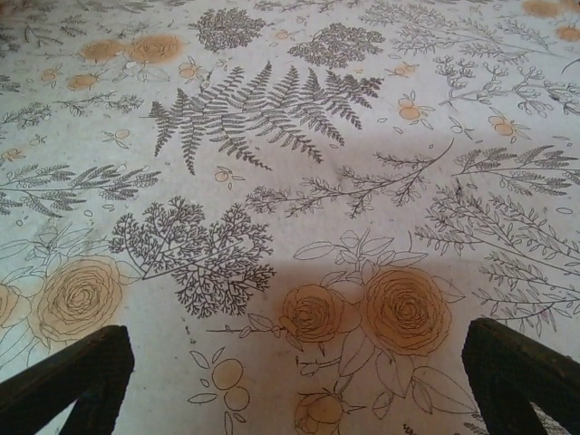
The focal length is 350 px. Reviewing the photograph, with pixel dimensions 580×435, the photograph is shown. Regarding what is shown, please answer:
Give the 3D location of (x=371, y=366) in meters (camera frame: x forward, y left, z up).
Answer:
(0.142, -0.032, -0.059)

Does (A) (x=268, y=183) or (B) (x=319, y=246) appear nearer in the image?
(B) (x=319, y=246)

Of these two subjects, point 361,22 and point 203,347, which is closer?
point 203,347

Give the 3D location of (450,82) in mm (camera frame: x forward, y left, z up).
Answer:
(240, -109, 95)

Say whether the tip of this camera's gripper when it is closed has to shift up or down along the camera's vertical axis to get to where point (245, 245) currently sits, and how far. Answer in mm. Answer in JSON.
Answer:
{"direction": "up", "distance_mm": 20}

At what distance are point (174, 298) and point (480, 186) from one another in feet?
0.551

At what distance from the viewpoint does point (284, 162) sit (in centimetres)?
20.1

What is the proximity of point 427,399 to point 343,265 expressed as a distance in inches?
2.51

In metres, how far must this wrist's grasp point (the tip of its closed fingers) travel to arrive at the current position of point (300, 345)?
0.054

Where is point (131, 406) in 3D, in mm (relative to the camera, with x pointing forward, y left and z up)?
(134, 61, -71)

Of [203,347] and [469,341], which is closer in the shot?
[469,341]

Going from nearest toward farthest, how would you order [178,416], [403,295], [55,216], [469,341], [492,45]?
[469,341] < [178,416] < [403,295] < [55,216] < [492,45]

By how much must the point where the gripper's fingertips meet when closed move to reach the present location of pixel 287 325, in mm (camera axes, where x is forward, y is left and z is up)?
(55, 4, -13)

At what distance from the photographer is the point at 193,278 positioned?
163mm

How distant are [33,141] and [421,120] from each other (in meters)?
0.238

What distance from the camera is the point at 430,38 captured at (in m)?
0.270

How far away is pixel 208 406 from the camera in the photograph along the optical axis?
0.134 m

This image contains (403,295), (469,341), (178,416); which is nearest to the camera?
(469,341)

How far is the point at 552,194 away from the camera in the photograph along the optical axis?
0.188 m

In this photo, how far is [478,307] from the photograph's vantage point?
15.4cm

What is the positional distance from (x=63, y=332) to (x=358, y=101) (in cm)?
20.5

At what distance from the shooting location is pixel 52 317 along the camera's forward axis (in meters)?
0.153

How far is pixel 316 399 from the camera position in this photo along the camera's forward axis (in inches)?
5.33

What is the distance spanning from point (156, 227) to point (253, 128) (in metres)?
0.084

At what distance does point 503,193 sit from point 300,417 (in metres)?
0.153

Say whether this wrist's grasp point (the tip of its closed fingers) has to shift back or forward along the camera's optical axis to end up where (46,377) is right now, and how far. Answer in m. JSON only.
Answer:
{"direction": "back", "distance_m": 0.031}

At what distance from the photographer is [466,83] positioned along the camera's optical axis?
0.784 ft
